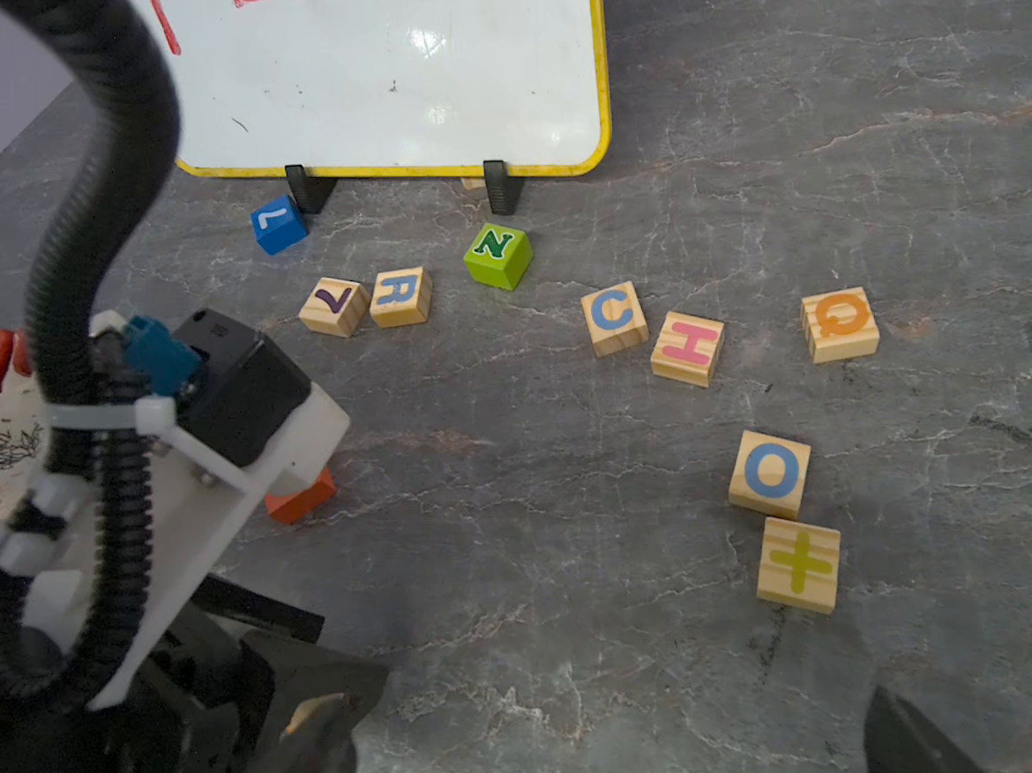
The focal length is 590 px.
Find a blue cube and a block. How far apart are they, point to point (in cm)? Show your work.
Blue cube: pixel (276, 220), depth ≈ 40.1 cm
Block: pixel (799, 551), depth ≈ 24.1 cm
Gap in the image plane ≈ 34.6 cm
Depth gap = 40.1 − 24.1 = 16.0 cm
Distance = √(gap in the image plane² + depth gap²) = √(34.6² + 16.0²) = 38.1 cm
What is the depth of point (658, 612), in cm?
25.4
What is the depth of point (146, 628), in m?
0.14
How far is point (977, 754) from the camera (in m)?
0.21
